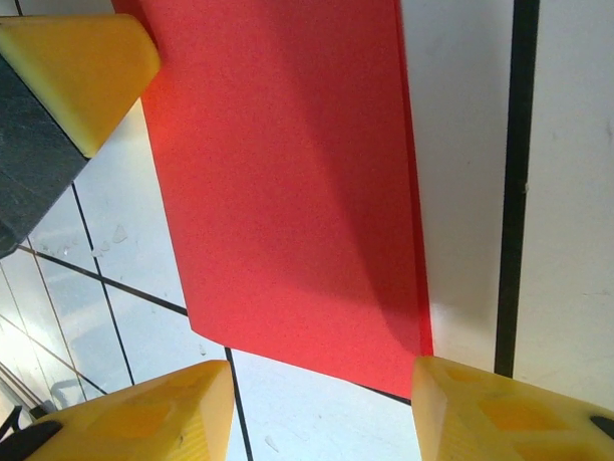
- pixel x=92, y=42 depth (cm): 10.4
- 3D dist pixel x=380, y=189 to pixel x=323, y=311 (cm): 4.3
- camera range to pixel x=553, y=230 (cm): 7.3
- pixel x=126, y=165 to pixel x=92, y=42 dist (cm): 6.2
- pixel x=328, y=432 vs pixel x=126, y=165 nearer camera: pixel x=328, y=432
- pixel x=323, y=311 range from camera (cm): 11.6
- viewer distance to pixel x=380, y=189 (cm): 9.2
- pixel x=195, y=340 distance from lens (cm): 17.2
